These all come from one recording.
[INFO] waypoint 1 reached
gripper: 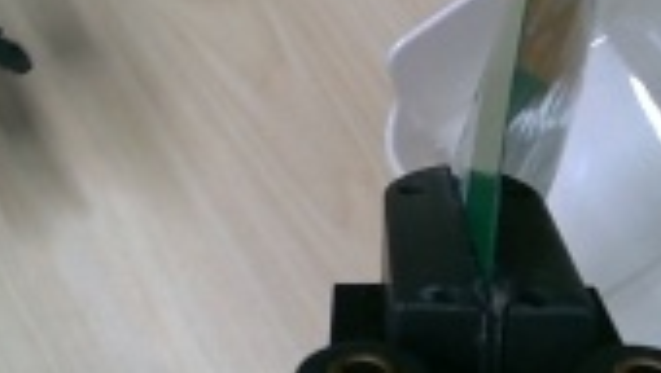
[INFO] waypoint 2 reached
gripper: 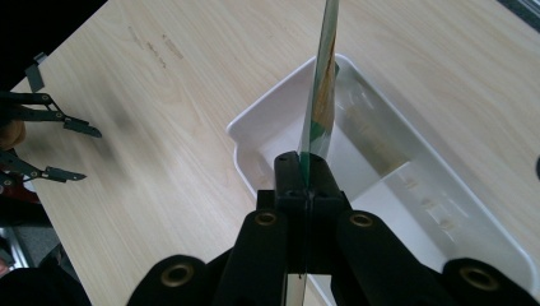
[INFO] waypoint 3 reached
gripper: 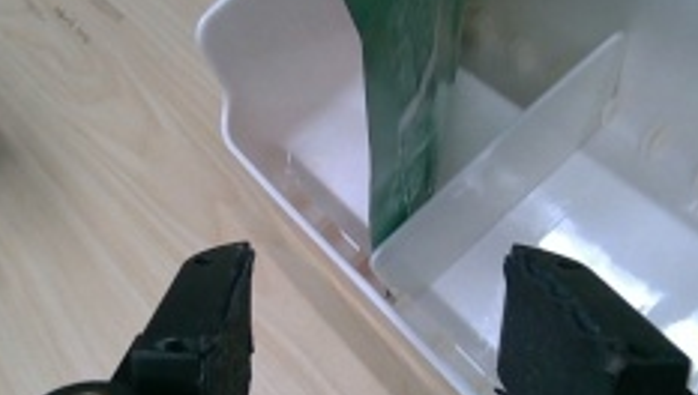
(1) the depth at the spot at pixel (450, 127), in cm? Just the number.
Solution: 31.8
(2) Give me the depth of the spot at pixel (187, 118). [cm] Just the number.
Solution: 37.1
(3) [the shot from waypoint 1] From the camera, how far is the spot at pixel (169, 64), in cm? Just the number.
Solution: 43.3
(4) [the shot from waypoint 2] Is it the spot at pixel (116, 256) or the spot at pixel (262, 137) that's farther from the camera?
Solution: spot at pixel (116, 256)
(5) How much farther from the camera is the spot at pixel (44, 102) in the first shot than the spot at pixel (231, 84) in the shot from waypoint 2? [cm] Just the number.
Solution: 9.2
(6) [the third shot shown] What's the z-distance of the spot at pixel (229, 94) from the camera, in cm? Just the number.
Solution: 29.2
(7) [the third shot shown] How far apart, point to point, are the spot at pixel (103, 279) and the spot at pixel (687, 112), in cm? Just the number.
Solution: 28.1
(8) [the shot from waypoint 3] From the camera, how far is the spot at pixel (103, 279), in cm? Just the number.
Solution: 33.7
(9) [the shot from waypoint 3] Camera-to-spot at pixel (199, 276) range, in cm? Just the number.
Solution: 8.9
